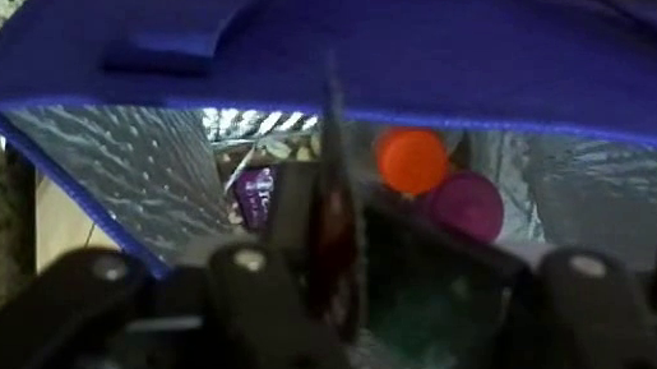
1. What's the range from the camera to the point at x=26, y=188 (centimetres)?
Close to 42.9 cm.
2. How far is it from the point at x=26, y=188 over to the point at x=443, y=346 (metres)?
Looks like 0.333 m.
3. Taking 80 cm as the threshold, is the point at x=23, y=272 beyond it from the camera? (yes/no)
no
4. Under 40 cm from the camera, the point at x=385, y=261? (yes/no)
yes
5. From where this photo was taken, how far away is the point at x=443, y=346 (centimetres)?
Looks like 13.6 cm.
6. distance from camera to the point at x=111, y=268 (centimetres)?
It's roughly 11.9 cm from the lens.
